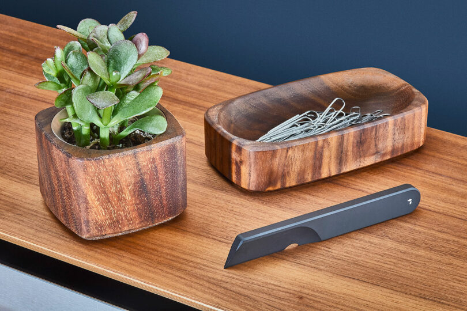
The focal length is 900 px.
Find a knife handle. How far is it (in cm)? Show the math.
Pixel: (364, 211)
Opposite edges: (308, 226), (418, 194)
Apparent span = √((418 − 308)² + (226 − 194)²) = 115 px
Real span ≈ 8.5 cm
Depth = focal length × real span ÷ apparent span = 900 × 8.5 ÷ 115 = 66.5 cm
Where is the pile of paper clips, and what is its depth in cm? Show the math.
Pixel: (318, 123)
Opposite edges: (256, 140), (388, 114)
Apparent span = √((388 − 256)² + (140 − 114)²) = 135 px
Real span ≈ 11.3 cm
Depth = focal length × real span ÷ apparent span = 900 × 11.3 ÷ 135 = 75.3 cm
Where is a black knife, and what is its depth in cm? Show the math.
Pixel: (324, 223)
Opposite edges: (229, 253), (419, 194)
Apparent span = √((419 − 229)² + (253 − 194)²) = 199 px
Real span ≈ 14.3 cm
Depth = focal length × real span ÷ apparent span = 900 × 14.3 ÷ 199 = 64.7 cm
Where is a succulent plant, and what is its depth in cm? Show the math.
Pixel: (107, 81)
Opposite edges: (59, 25), (150, 133)
Apparent span = √((150 − 59)² + (133 − 25)²) = 141 px
Real span ≈ 9.8 cm
Depth = focal length × real span ÷ apparent span = 900 × 9.8 ÷ 141 = 62.6 cm
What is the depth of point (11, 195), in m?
0.68
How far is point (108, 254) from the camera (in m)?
0.63
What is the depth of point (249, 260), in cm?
63.2
